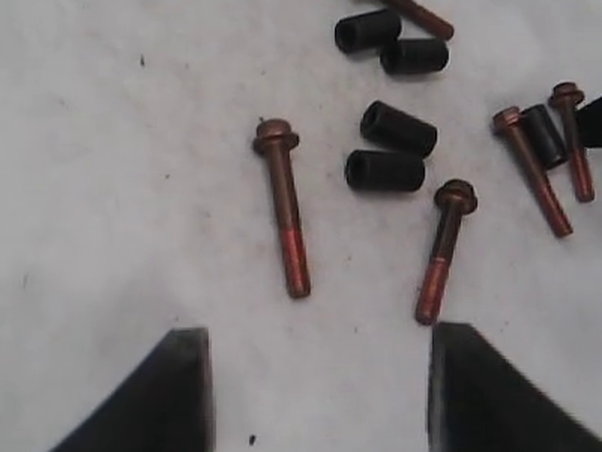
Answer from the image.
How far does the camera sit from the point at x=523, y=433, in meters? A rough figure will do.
The camera is 0.08 m from the point at x=523, y=433.
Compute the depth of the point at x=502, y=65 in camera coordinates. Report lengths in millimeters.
The depth is 435 mm.
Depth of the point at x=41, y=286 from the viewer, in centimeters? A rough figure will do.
Maybe 24 cm.
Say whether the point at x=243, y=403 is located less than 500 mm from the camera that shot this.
Yes
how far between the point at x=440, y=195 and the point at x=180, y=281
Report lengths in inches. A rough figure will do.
Roughly 5 in.
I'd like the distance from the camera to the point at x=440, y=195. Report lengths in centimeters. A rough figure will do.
35 cm.
